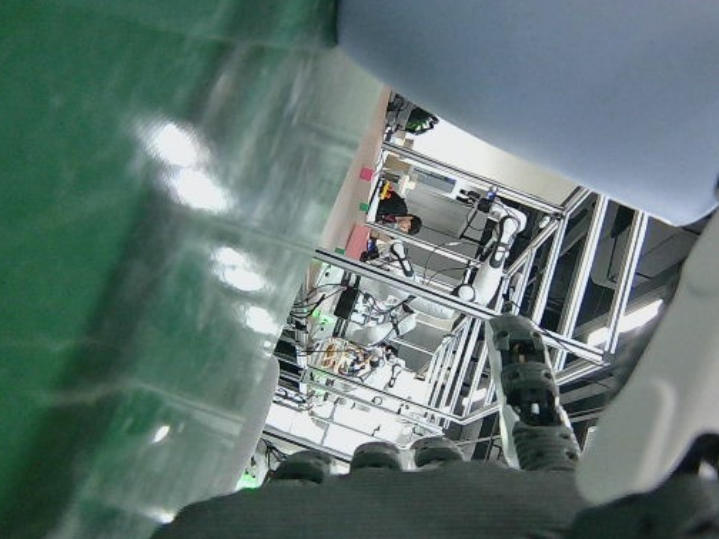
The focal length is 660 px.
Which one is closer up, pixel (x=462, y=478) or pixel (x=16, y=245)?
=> In the depth comparison of pixel (x=462, y=478) and pixel (x=16, y=245), the closer one is pixel (x=16, y=245).
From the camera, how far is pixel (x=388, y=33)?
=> Pixel (x=388, y=33) has a depth from the camera of 20 cm.
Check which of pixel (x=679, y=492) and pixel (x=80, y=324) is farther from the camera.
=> In terms of distance to the camera, between pixel (x=679, y=492) and pixel (x=80, y=324) the larger belongs to pixel (x=80, y=324).
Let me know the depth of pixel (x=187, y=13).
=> The distance between the lens and pixel (x=187, y=13) is 11 cm.
